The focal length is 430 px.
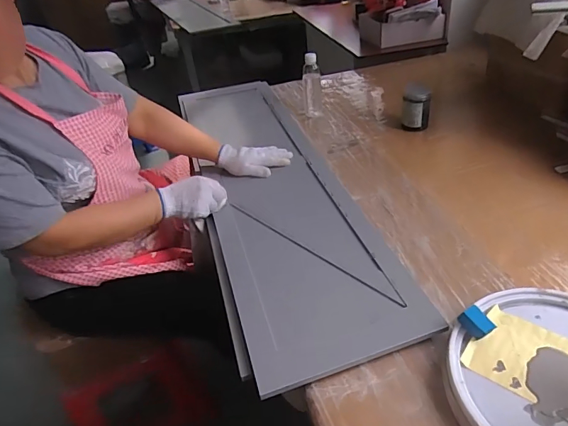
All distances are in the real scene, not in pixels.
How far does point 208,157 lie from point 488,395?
2.721 feet

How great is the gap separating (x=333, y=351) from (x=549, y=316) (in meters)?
0.34

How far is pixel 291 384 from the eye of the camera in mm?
627

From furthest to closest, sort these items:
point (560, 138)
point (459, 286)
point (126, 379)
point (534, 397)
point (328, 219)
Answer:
point (126, 379) → point (560, 138) → point (328, 219) → point (459, 286) → point (534, 397)

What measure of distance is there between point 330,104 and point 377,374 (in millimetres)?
1037

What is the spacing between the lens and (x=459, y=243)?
83.5cm

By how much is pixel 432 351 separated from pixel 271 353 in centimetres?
24.6

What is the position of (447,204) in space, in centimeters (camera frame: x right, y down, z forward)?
(37.2, -2.0, 95.8)

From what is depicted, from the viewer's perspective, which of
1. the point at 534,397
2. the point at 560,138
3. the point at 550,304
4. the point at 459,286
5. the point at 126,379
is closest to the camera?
the point at 534,397

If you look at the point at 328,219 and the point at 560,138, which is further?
the point at 560,138

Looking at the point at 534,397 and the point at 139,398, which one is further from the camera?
the point at 139,398

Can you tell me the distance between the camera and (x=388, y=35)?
1.79 m

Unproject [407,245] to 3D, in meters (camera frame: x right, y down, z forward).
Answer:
(0.247, 0.065, 0.847)

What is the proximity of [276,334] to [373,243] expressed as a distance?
0.27 m

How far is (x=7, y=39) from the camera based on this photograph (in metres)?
0.74

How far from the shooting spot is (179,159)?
4.289ft

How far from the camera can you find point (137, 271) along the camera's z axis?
0.95 m

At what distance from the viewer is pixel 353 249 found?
825 mm

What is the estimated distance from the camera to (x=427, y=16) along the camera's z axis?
5.706 feet

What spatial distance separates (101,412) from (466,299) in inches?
42.54

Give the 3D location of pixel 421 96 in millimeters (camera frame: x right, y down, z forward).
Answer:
(391, -332, 1196)

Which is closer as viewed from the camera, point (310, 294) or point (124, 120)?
point (310, 294)

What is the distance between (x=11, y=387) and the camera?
1.51 metres
